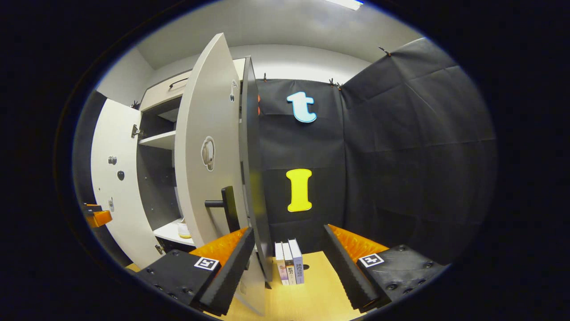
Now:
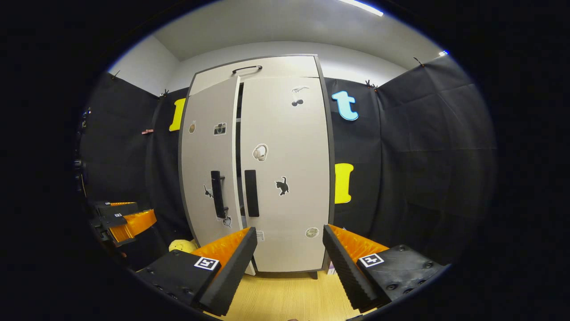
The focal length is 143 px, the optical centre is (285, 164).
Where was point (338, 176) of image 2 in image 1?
[293, 183]
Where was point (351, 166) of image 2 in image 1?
[308, 172]
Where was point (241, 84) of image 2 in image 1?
[173, 98]
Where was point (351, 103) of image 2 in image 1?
[308, 104]
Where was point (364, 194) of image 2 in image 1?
[328, 200]
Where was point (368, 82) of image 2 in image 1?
[331, 80]
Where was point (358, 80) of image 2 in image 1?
[321, 79]
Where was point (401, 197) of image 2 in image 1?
[368, 203]
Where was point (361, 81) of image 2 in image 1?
[324, 80]
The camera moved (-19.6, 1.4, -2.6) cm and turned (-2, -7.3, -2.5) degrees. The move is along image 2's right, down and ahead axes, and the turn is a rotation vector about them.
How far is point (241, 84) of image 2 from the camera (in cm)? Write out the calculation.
Same point in image 1: (173, 98)
Lens distortion: too large to triangulate
Estimated depth ≈ 40.9 cm
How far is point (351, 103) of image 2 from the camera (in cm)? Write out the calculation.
Same point in image 1: (308, 104)
Lens distortion: too large to triangulate
Estimated depth ≈ 96.0 cm
